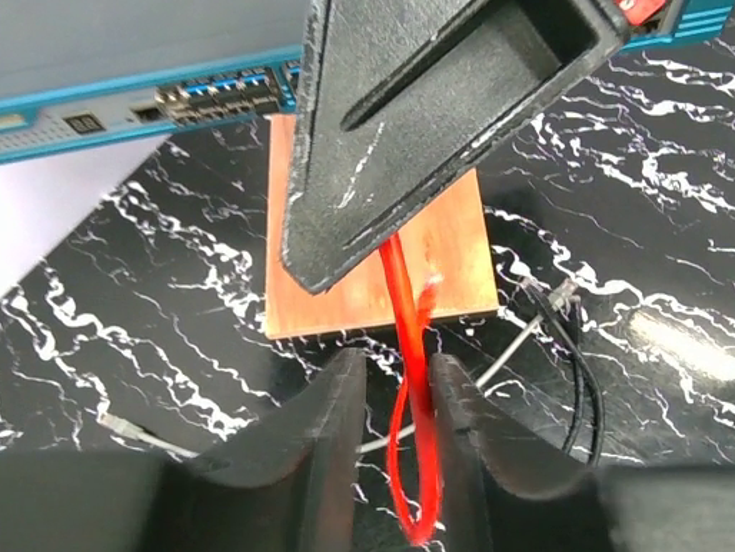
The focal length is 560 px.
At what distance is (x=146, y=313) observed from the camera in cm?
58.9

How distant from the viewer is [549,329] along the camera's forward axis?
49.7cm

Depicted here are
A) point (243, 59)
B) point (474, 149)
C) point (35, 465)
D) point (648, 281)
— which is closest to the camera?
point (35, 465)

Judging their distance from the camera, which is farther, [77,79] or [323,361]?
[323,361]

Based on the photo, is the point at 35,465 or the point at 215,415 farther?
the point at 215,415

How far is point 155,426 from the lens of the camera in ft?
1.742

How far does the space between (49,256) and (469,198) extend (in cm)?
47.4

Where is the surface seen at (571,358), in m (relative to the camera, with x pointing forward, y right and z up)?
(0.479, 0.180, -0.073)

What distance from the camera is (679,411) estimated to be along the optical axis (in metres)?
0.442

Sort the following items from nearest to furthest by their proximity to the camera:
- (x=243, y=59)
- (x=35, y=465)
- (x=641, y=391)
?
1. (x=35, y=465)
2. (x=243, y=59)
3. (x=641, y=391)

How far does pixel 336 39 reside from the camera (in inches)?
4.52

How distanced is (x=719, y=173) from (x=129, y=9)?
527mm

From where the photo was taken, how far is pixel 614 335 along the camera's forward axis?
18.95 inches

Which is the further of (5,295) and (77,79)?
(5,295)

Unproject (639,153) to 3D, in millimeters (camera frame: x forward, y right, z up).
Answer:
(558, 280, 126)

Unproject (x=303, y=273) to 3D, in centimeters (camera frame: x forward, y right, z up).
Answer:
(12.4, -1.4, 0.0)

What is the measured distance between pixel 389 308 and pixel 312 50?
16.40 inches

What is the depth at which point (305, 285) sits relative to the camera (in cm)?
12.4

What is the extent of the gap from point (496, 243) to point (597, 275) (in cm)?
9.9

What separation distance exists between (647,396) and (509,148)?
28.9cm

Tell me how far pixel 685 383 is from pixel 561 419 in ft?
0.360

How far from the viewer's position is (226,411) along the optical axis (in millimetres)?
524

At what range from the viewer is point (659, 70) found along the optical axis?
59.9 cm
